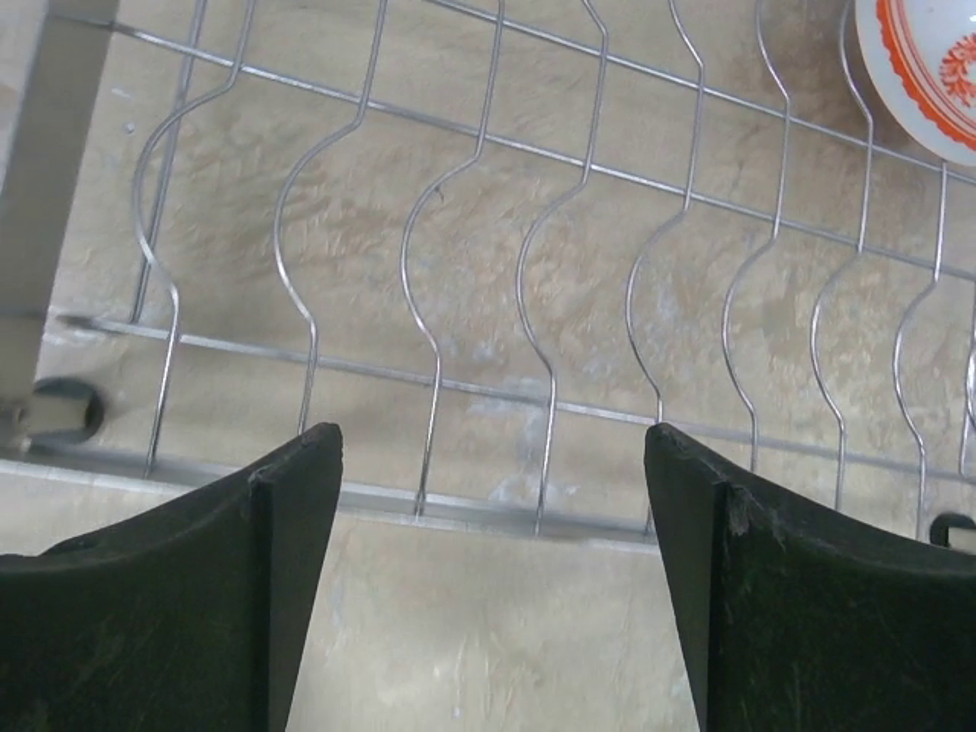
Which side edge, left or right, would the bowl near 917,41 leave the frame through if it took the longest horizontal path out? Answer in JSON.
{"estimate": "left"}
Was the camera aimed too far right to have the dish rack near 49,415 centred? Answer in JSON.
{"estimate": "yes"}
